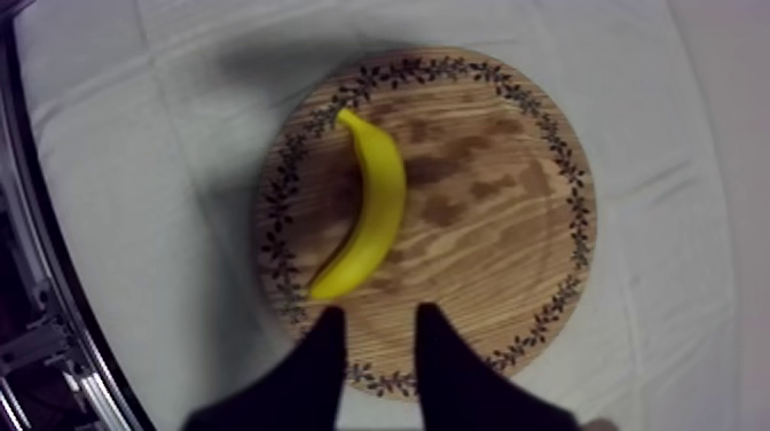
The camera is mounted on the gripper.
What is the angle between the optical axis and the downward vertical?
11 deg
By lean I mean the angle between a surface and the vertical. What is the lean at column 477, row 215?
89 deg
